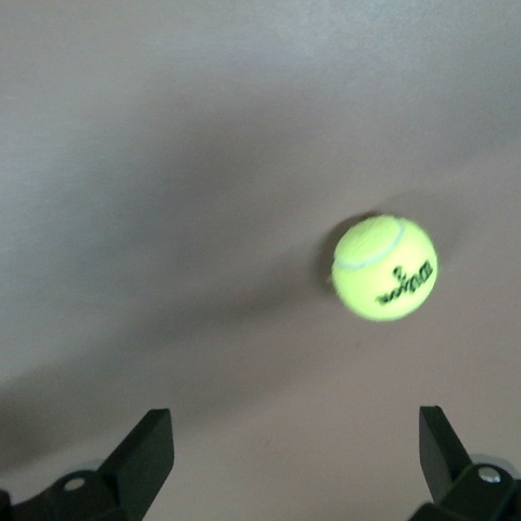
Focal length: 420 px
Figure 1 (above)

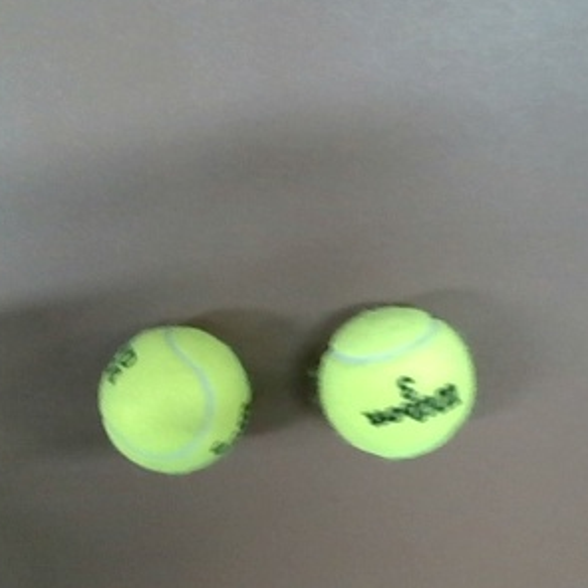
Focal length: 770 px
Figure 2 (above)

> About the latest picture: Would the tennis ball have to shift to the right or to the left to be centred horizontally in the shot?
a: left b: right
b: right
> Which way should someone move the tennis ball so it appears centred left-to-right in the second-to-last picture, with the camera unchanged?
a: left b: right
a: left
